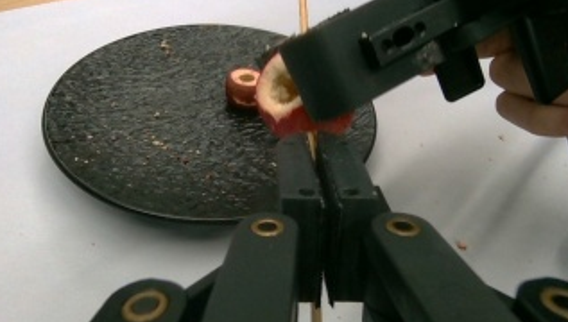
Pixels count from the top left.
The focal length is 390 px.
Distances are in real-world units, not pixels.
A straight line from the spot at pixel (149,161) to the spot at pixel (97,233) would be 4.6 cm long.
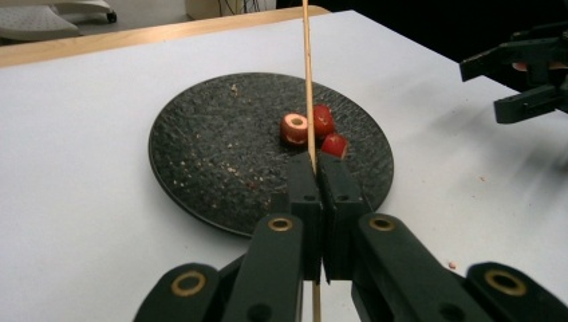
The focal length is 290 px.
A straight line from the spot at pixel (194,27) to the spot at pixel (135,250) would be 39.4 cm long.
